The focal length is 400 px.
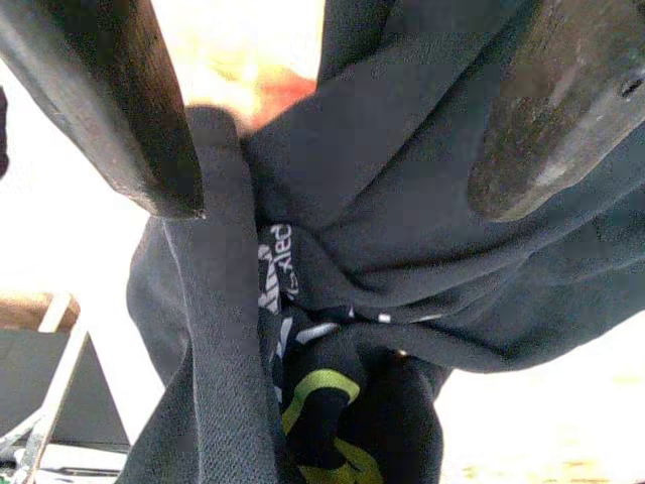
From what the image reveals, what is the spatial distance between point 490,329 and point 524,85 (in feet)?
0.510

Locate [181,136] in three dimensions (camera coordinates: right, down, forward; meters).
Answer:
(-0.029, -0.023, 0.084)

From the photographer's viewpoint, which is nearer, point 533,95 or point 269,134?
point 533,95

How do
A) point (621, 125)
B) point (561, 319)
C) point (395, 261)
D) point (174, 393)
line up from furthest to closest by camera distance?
point (561, 319), point (395, 261), point (174, 393), point (621, 125)

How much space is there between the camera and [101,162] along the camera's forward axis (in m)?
0.067

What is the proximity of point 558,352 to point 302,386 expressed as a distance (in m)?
0.130

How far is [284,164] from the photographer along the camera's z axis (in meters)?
0.143

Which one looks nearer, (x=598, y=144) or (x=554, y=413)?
(x=598, y=144)

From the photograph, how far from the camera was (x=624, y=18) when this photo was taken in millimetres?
55

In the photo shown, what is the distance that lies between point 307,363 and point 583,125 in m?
0.150

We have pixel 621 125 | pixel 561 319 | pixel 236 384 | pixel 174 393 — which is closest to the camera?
pixel 621 125

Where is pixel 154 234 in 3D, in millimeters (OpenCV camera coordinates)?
(-68, -5, 164)

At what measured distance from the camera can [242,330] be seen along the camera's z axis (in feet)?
0.372

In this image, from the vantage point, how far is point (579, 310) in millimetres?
197

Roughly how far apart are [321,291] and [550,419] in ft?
0.991

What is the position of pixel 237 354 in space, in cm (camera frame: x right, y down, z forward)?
(-2.3, 3.0, 11.0)

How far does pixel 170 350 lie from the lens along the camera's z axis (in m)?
0.183

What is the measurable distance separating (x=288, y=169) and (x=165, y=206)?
0.064 meters

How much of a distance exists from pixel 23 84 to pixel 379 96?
3.66 inches

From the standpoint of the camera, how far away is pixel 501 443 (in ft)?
1.357

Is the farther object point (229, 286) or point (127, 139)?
point (229, 286)

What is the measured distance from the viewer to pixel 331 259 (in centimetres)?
16.2

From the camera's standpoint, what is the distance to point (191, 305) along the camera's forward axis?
0.114 metres
